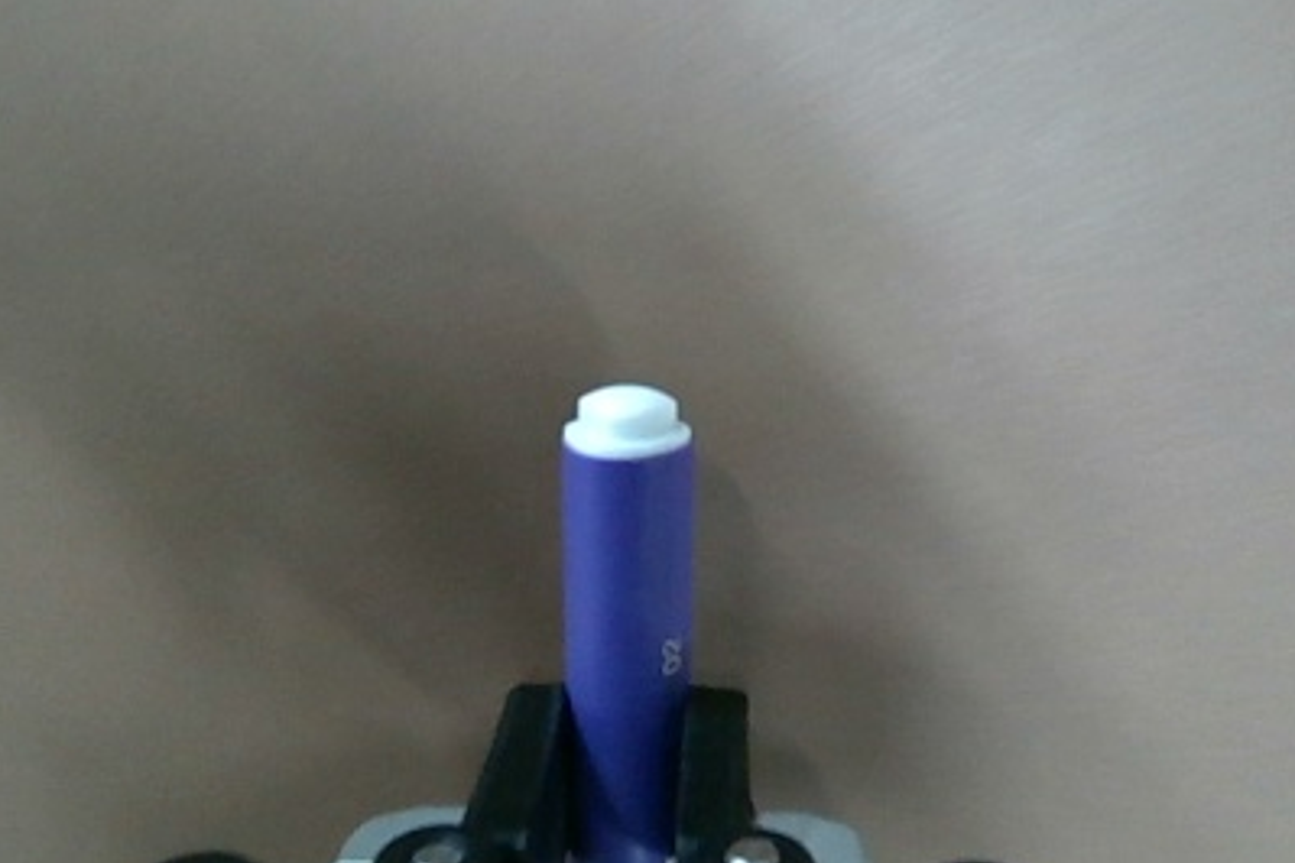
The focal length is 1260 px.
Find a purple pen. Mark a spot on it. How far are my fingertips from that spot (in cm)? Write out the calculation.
Where the fingertips would meet: pixel (622, 768), depth ≈ 16.4 cm
Purple pen: pixel (621, 442), depth ≈ 14.3 cm
Forward = object depth - fingertip depth = 14.3 - 16.4 = -2.1 cm
Right of the fingertips ≈ 0.1 cm
Down from the fingertips ≈ -4.5 cm
Distance = √(forward² + right² + down²) = √((-2.1)² + 0.1² + (-4.5)²) = 5.0 cm
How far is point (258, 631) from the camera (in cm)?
16.7
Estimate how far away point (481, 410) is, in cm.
16.3
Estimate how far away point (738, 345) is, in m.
0.16
